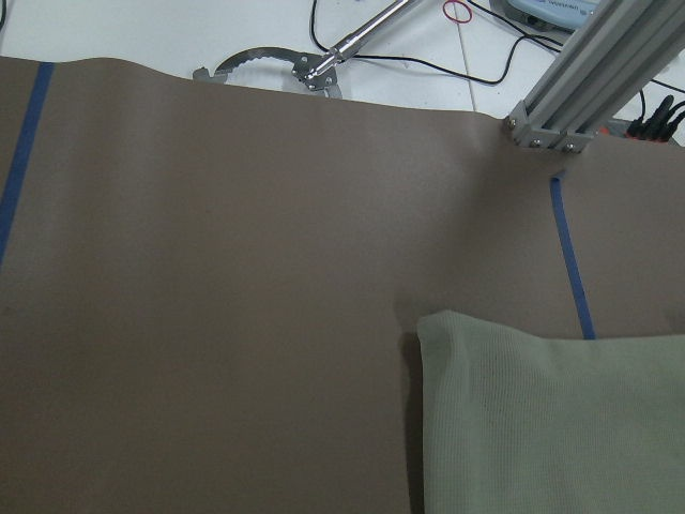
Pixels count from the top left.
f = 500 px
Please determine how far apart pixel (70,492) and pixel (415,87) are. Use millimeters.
512

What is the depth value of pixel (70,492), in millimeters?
254

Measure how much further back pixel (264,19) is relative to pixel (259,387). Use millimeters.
275

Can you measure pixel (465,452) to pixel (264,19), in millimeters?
505

